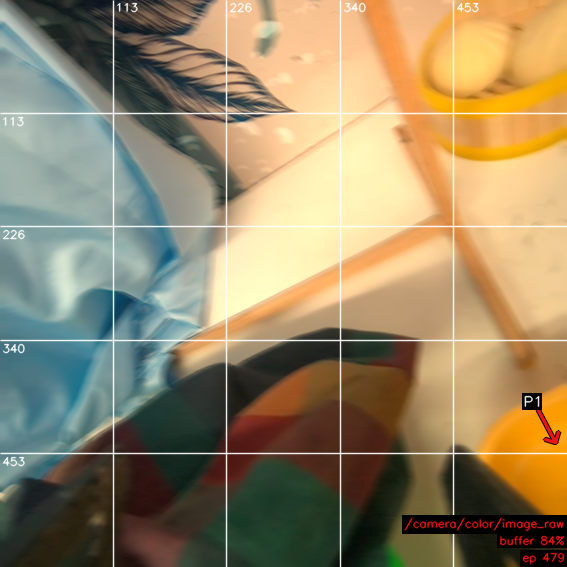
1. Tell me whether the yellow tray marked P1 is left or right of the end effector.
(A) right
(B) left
A
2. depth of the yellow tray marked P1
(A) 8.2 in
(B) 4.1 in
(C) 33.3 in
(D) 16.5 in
A
